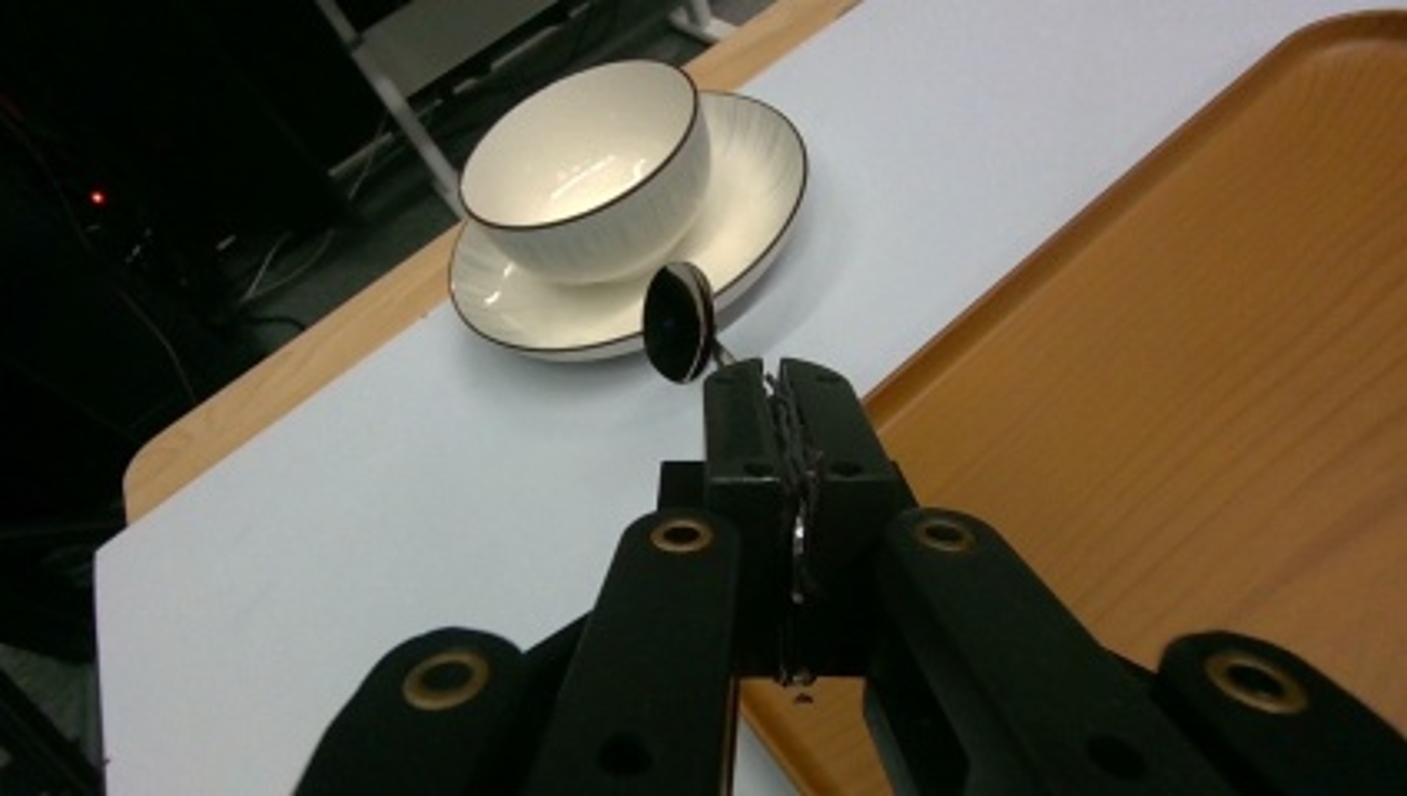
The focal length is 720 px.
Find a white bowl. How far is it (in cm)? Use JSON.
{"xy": [582, 187], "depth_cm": 35.9}
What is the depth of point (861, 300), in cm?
30.6
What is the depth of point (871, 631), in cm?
8.2
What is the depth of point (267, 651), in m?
0.29
